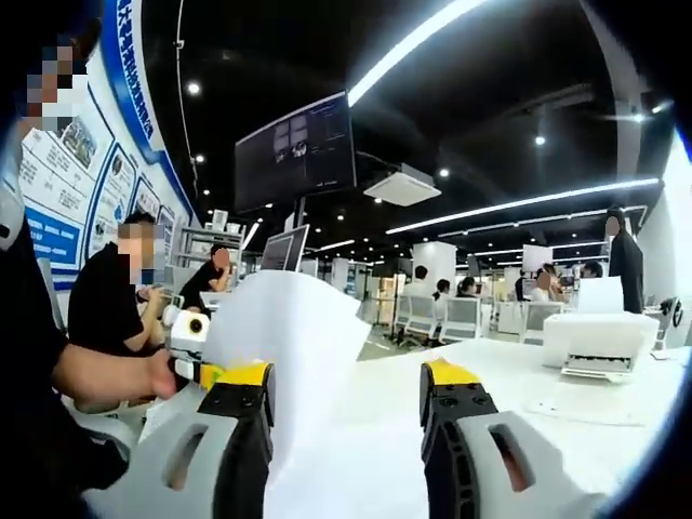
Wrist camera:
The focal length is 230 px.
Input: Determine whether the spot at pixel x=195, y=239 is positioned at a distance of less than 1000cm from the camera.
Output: Yes.
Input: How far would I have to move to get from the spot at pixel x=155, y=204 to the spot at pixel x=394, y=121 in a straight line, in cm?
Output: 331cm.
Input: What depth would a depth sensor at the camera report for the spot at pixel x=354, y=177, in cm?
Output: 64cm.
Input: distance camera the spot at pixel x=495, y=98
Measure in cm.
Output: 153cm.
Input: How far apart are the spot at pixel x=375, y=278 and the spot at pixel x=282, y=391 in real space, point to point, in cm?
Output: 497cm.
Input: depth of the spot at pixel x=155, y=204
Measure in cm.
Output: 222cm.
